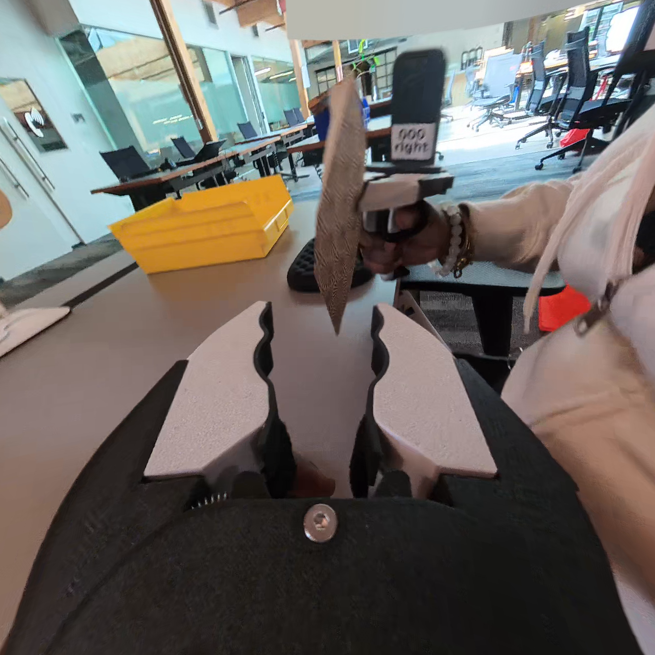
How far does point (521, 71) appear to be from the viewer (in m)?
4.31

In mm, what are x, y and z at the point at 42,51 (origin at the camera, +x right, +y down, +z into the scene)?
(-3777, -3655, 3732)

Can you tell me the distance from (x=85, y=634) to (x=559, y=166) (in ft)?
12.84

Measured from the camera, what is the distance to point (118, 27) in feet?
12.76

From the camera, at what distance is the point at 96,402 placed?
28.9 centimetres

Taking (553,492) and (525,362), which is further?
(525,362)

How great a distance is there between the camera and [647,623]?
131mm

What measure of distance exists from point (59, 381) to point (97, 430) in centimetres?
13.1

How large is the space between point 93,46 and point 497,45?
6155mm

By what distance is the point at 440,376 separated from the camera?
0.09m

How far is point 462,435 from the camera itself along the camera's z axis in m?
0.07

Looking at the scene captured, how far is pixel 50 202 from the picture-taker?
3910mm

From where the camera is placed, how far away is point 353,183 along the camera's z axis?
16.5 centimetres

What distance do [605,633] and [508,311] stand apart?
1.578 feet

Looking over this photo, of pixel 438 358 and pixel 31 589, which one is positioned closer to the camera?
pixel 31 589

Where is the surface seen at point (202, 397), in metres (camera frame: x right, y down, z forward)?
(-0.034, 0.019, 0.078)

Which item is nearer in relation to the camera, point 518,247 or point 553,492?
point 553,492
